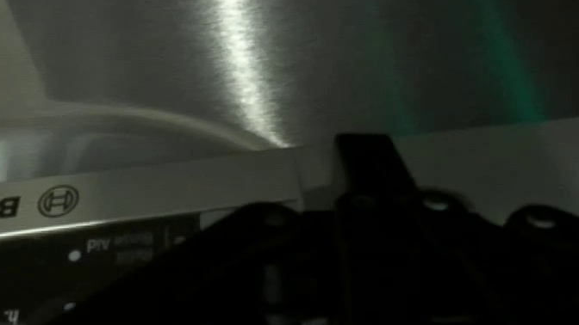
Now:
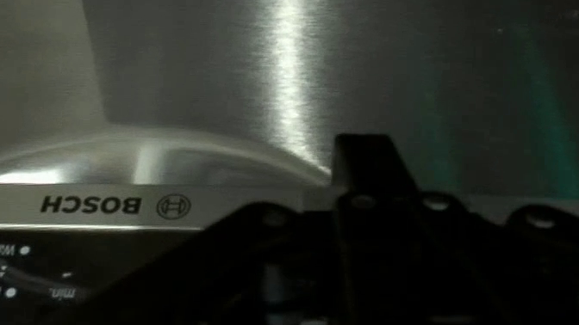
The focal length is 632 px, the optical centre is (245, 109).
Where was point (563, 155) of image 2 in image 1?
[504, 74]
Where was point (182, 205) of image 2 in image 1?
[68, 198]
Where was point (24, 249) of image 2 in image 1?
out of view
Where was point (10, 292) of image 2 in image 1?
out of view
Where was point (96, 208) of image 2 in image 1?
out of view
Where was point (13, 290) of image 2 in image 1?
out of view
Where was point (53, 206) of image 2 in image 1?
out of view
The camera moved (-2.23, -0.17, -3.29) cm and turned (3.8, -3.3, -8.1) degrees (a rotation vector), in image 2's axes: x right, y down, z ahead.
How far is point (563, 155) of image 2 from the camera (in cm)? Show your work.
Match in image 1: (504, 74)
Lens distortion: small
Without the rotation = (504, 74) rotated by (-3.8, 3.3, 8.1) degrees = (547, 156)
Disparity in x = 547 - 563 = -16 px
Pixels from centre = 547 - 245 = 302 px
Depth = (focal length · move right - pixels from centre · move ahead) / disparity = (632 · (-2.23) - 302 · (-3.29)) / (-16) = (-1409.36 - (-993.58)) / (-16) = -415.78 / (-16) = 26.0 cm
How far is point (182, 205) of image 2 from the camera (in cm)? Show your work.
Match in image 1: (68, 198)
Lens distortion: small
Without the rotation = (68, 198) rotated by (-3.8, 3.3, 8.1) degrees = (91, 216)
Disparity in x = 91 - 182 = -91 px
Pixels from centre = 91 - 245 = -154 px
Depth = (focal length · move right - pixels from centre · move ahead) / disparity = (632 · (-2.23) - (-154) · (-3.29)) / (-91) = (-1409.36 - 506.66) / (-91) = -1916.02 / (-91) = 21.1 cm
